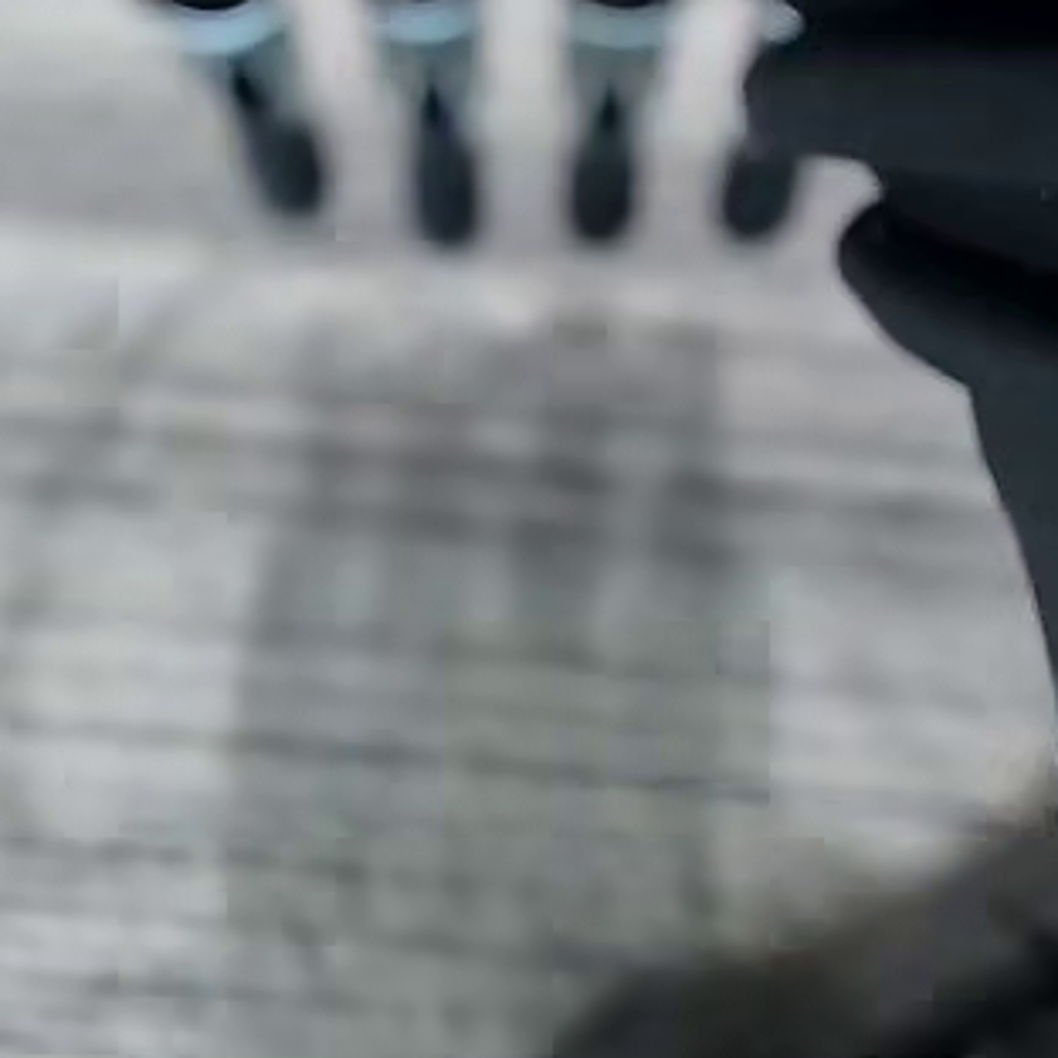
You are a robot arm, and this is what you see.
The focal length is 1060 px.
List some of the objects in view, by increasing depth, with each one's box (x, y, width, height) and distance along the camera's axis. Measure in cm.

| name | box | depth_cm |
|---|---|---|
| black plastic part | [227, 64, 102, 156] | 16.5 |
| black plastic part | [410, 92, 72, 159] | 17.4 |
| black plastic part | [570, 95, 71, 153] | 18.1 |
| black plastic part | [719, 139, 81, 105] | 20.1 |

